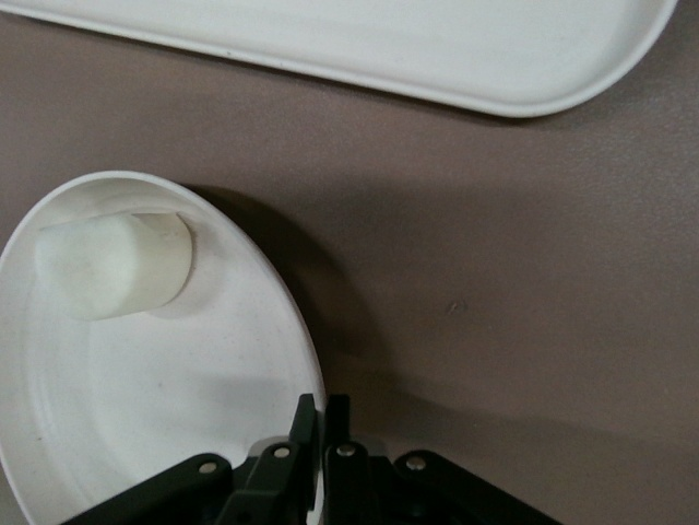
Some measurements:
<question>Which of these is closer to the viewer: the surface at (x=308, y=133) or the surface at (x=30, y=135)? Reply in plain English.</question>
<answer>It's the surface at (x=308, y=133).</answer>
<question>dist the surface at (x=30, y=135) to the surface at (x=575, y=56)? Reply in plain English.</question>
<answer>~253 millimetres</answer>
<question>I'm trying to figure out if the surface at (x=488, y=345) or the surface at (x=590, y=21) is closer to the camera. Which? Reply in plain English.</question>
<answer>The surface at (x=590, y=21), by the look of it.</answer>
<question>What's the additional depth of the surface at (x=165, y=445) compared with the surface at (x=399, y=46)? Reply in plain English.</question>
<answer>55 millimetres behind.</answer>
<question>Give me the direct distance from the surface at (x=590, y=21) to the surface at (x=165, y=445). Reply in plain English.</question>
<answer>About 234 millimetres apart.</answer>
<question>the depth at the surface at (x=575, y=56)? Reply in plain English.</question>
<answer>The surface at (x=575, y=56) sits about 125 millimetres away.</answer>
